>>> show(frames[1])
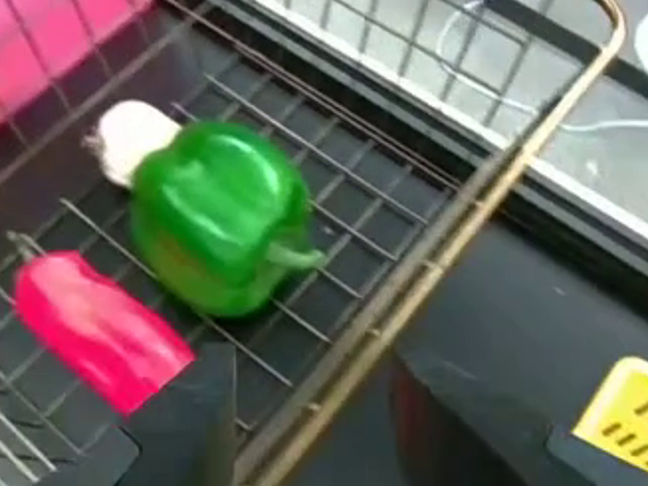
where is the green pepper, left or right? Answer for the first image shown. Left
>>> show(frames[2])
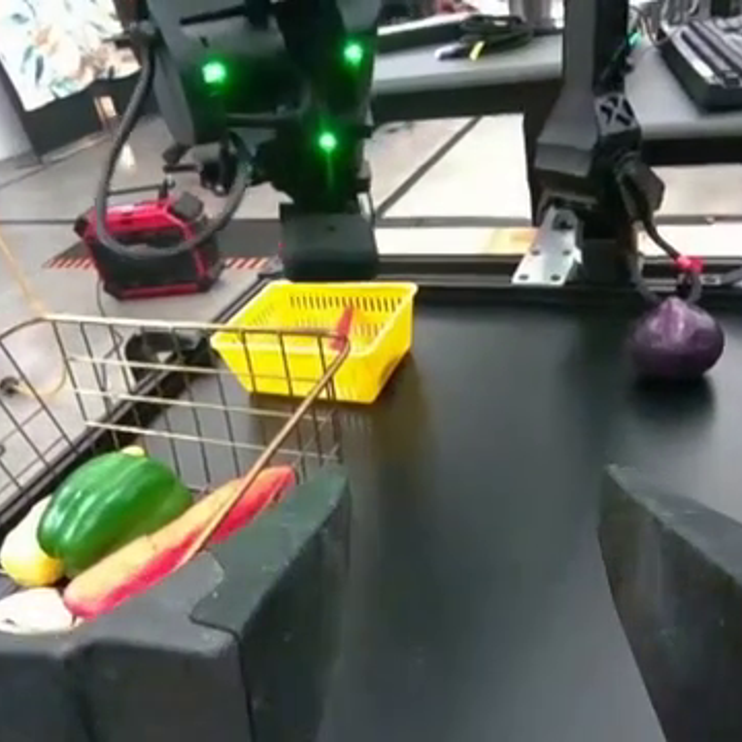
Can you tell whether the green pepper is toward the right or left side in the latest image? Left
